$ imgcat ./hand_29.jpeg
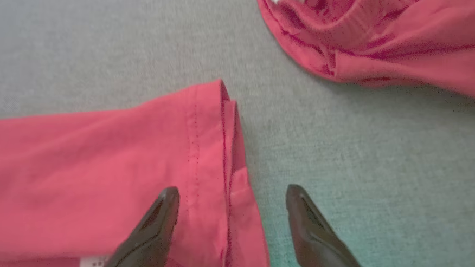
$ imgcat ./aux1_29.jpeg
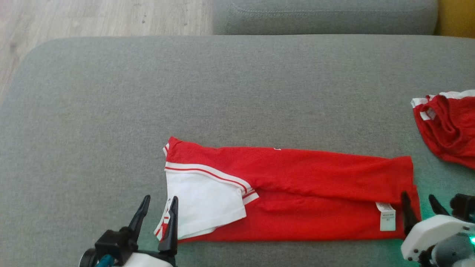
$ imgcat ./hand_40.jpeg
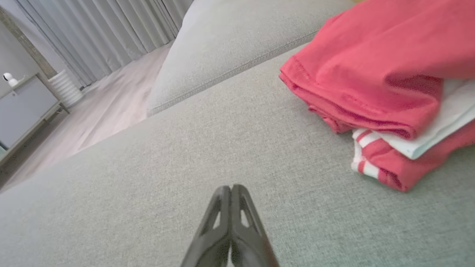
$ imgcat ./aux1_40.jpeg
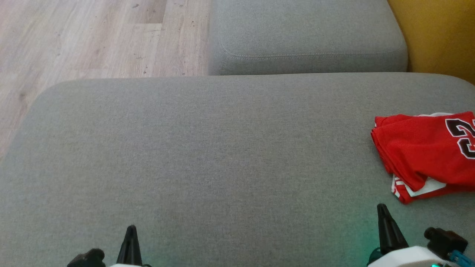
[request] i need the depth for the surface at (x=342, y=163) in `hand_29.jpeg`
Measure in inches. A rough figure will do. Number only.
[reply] 5
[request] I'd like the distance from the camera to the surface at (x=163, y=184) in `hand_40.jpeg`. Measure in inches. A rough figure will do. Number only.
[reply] 10
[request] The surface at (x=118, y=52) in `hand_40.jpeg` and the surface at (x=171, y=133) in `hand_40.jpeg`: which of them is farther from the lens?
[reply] surface at (x=118, y=52) in `hand_40.jpeg`
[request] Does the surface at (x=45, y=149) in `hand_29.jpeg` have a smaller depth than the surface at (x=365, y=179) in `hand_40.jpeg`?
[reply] yes
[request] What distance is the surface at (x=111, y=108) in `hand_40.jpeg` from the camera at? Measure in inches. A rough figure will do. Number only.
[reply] 90
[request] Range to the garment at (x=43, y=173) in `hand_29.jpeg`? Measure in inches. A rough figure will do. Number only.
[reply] 5
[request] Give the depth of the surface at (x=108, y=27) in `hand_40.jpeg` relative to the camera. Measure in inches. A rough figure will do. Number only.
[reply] 139
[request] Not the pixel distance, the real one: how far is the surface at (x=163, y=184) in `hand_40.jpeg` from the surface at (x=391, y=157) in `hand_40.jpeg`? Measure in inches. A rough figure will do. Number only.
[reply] 7
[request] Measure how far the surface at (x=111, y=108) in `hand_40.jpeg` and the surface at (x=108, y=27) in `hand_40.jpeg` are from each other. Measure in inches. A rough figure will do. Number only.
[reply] 70
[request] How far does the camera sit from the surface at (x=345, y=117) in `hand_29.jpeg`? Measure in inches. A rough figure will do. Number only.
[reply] 6
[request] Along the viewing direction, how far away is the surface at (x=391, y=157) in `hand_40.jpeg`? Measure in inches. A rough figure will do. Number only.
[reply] 6
